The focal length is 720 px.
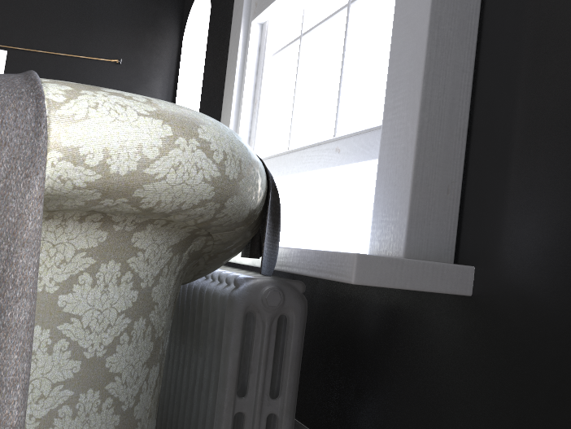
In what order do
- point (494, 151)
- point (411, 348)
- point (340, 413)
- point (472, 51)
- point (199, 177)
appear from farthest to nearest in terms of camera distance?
1. point (340, 413)
2. point (411, 348)
3. point (472, 51)
4. point (494, 151)
5. point (199, 177)

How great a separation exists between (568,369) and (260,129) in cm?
203

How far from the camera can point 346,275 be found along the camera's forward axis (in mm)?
1563

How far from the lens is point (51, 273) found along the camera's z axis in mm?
1204

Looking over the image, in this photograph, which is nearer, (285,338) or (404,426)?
(404,426)

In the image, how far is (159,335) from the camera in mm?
1510

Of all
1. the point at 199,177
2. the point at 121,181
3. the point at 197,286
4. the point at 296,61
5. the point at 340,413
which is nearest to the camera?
the point at 121,181

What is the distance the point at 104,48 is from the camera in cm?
524

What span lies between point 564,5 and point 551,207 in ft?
1.34

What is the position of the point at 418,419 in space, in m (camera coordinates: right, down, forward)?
(0.33, 0.50, 1.77)

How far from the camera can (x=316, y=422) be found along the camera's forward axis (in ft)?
7.63

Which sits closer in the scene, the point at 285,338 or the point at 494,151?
the point at 494,151

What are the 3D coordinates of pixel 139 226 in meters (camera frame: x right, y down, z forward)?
(-0.26, 0.02, 1.29)

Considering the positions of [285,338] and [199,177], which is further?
[285,338]

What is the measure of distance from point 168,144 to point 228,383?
42.3 inches

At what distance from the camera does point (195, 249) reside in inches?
62.2

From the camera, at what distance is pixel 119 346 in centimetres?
133

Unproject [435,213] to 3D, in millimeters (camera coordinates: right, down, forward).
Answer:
(347, -1, 1689)

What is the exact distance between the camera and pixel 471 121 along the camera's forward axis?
1721 millimetres

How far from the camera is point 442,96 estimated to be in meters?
1.70

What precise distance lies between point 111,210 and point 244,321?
968 millimetres

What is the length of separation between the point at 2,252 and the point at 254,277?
1158 millimetres

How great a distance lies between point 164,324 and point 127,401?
8.2 inches
